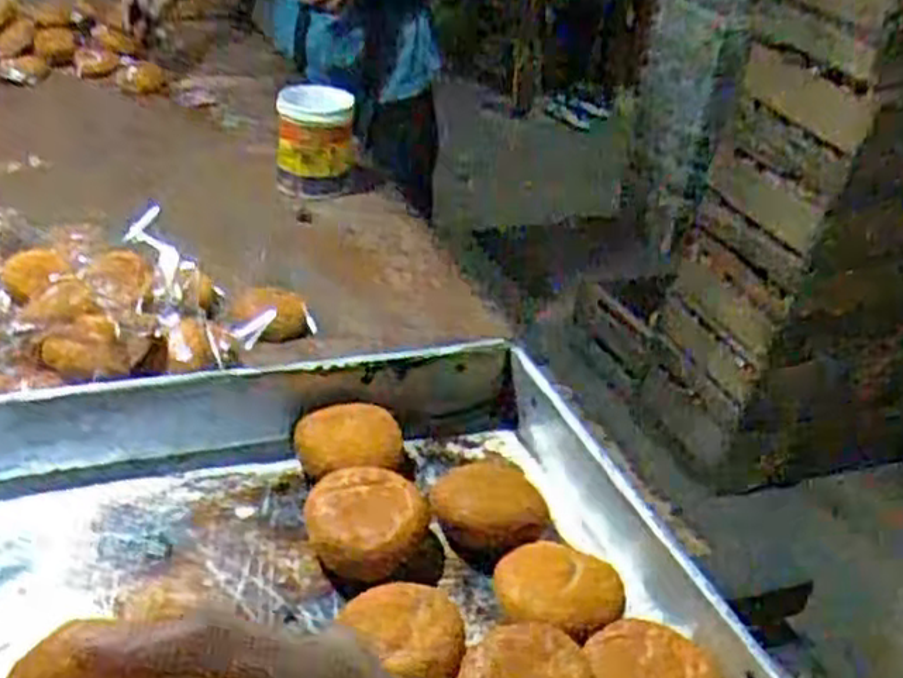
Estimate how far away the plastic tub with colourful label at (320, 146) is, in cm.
141.9
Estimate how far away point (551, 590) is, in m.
0.615
